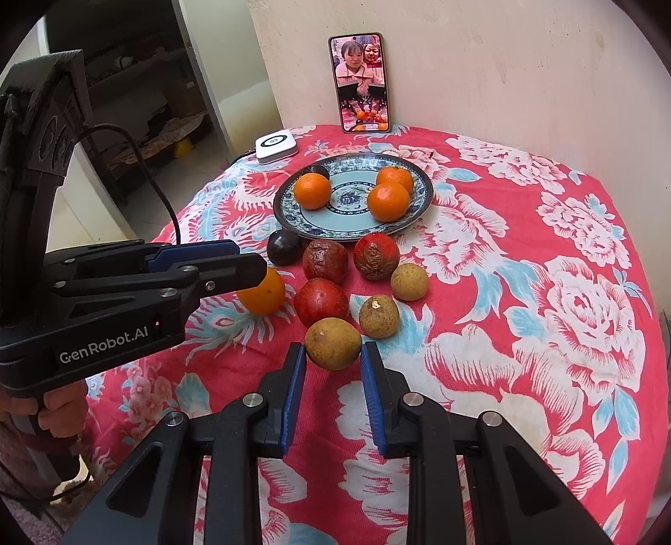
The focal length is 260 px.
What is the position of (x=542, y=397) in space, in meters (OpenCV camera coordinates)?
(0.120, 0.070, 0.104)

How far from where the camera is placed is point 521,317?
140mm

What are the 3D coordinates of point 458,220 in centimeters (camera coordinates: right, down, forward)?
(10.6, -4.5, 20.7)

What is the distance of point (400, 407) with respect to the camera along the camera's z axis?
7.3cm

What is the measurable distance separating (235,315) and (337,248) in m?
0.087

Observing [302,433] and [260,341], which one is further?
[260,341]

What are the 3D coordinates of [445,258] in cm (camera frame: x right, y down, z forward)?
(8.2, -1.1, 18.3)

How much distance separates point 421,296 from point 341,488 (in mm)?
120

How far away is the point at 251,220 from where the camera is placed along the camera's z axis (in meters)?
0.255

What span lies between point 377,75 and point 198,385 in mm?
410

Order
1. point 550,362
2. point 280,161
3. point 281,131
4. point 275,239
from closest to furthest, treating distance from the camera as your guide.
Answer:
point 550,362
point 275,239
point 280,161
point 281,131

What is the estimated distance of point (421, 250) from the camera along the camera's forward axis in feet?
0.632

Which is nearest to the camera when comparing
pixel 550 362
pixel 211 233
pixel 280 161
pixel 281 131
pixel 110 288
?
pixel 110 288

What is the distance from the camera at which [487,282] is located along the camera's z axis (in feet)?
0.534

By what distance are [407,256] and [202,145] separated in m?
2.974

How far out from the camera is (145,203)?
1.764 meters

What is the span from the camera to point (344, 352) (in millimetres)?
114

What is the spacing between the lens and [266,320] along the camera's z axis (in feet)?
0.566

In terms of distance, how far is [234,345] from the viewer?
0.164m

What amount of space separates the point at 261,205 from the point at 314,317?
0.172m

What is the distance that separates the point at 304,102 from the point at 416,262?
0.364 m

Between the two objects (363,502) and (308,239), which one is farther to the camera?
(308,239)

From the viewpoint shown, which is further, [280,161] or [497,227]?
[280,161]
